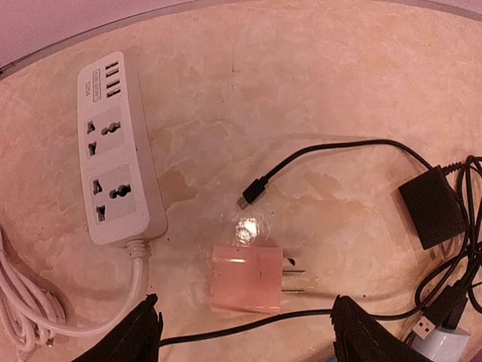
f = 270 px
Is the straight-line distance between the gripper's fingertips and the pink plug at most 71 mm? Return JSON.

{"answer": true}

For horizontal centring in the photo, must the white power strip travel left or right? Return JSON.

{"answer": "right"}

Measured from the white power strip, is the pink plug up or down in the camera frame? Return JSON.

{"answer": "down"}

